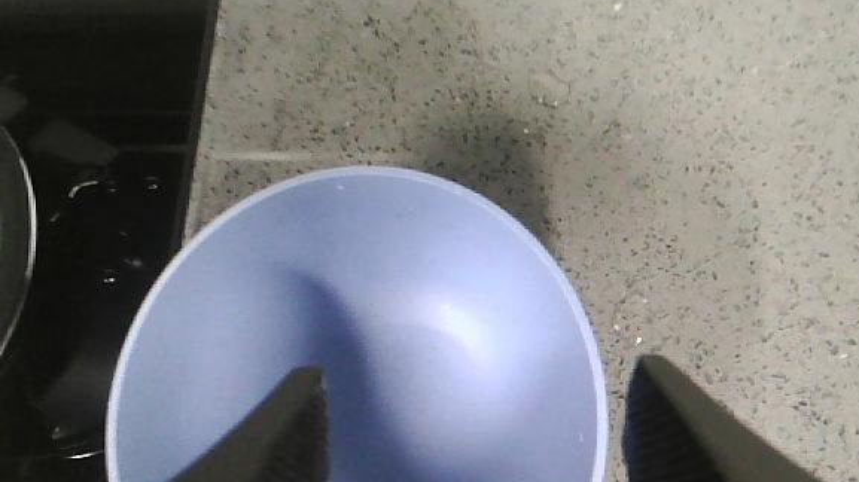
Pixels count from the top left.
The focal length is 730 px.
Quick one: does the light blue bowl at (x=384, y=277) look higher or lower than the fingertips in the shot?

Higher.

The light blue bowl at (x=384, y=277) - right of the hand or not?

no

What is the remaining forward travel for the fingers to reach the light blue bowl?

Approximately 15.8 cm.

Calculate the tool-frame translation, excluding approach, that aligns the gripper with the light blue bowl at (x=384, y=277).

3.6 cm left, then 5.0 cm down.

